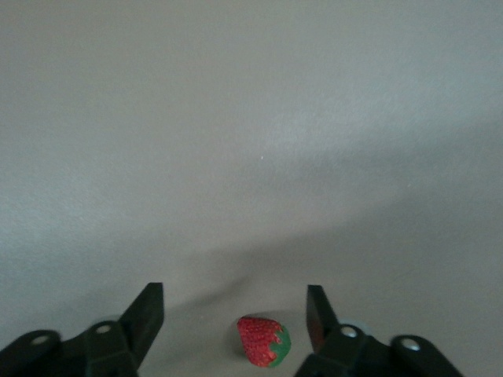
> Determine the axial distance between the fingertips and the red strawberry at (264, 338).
Approx. 3.6 cm.
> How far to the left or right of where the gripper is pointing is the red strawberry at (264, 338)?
Just about 1.7 cm to the right.
